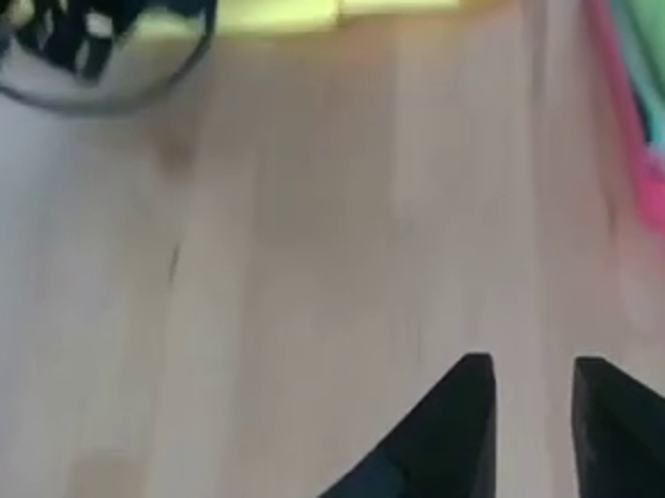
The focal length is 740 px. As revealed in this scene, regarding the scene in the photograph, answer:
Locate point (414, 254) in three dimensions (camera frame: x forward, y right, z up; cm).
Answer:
(47.3, 5.4, -0.4)

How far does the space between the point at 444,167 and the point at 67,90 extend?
29.6 cm

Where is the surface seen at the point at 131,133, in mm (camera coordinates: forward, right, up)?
(565, -141, 83)

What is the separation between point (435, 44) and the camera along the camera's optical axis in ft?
1.794

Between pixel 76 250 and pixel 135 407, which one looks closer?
pixel 135 407

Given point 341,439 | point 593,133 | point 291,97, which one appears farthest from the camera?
point 291,97

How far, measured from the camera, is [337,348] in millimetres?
455

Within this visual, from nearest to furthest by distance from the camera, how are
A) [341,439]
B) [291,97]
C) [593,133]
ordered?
[341,439], [593,133], [291,97]

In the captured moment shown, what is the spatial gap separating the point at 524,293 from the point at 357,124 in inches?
6.83

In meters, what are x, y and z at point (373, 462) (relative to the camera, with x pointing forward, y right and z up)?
(0.072, 0.004, -0.021)

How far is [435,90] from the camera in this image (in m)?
0.528

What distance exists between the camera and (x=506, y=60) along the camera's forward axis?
52.8 cm

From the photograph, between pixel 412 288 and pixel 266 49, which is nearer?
pixel 412 288

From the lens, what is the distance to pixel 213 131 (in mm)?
551

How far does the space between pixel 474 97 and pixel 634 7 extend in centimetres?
12.2

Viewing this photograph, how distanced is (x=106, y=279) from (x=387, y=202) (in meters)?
0.191

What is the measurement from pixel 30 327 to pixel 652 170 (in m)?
0.405

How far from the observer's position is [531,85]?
1.682 ft

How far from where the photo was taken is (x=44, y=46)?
0.505 m

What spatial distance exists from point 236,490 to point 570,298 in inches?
8.91

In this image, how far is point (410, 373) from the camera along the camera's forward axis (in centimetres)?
43.8

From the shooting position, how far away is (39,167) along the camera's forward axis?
0.568m

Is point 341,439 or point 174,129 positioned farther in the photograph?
point 174,129
